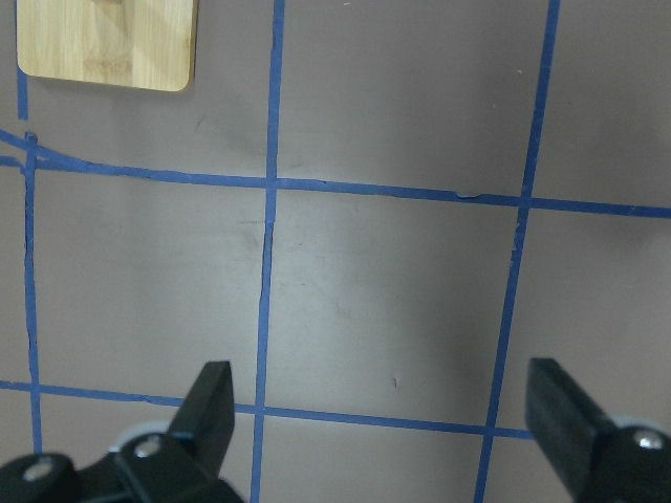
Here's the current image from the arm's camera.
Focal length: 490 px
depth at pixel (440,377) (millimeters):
497
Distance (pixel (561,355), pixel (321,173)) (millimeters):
298
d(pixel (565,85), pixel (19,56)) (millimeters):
496
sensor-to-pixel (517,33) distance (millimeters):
430
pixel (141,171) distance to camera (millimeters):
467
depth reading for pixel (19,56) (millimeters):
445
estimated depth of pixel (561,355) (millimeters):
488
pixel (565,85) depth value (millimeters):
437
